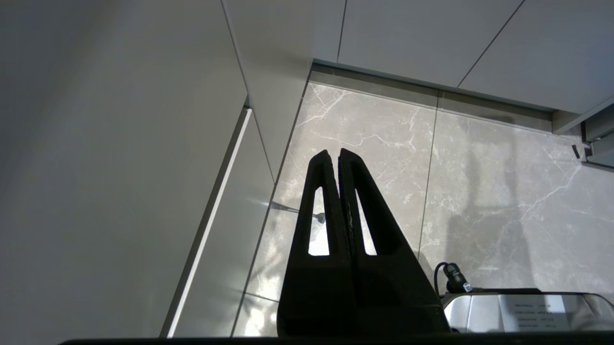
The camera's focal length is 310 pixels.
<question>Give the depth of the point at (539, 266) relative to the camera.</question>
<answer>Approx. 0.741 meters.</answer>
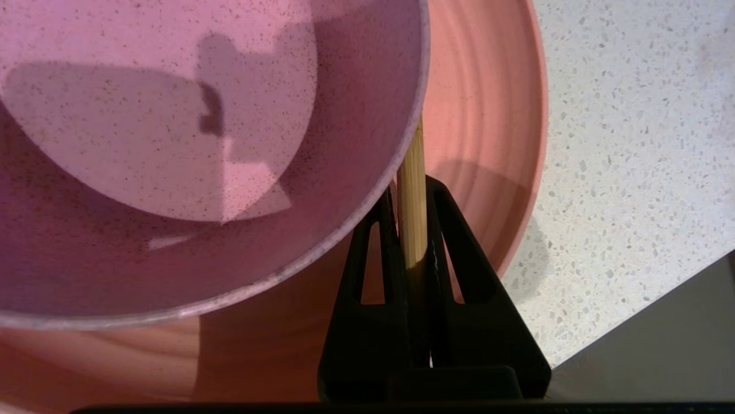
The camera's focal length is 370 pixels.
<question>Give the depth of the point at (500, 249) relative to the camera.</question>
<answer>Approx. 0.129 meters.</answer>
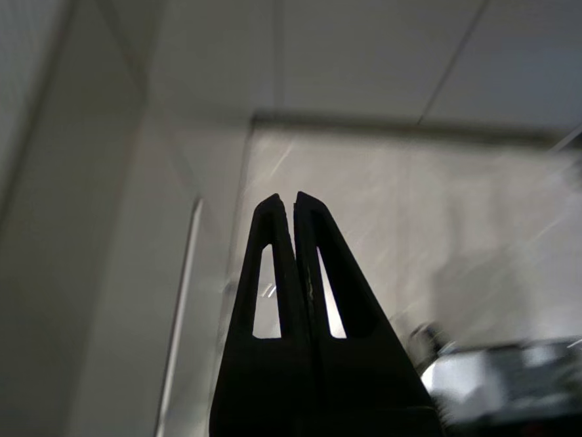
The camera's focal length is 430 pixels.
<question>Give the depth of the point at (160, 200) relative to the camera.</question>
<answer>Approx. 0.384 meters.</answer>
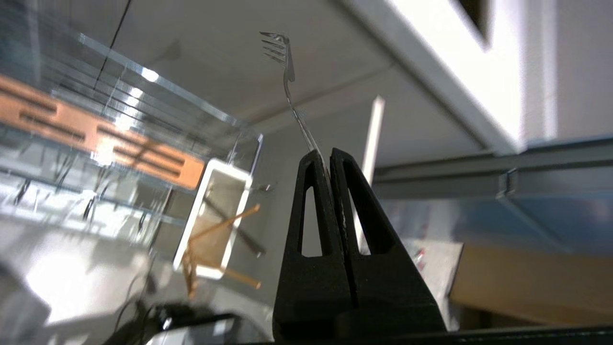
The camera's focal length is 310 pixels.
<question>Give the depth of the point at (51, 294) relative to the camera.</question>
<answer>Approx. 0.766 meters.</answer>
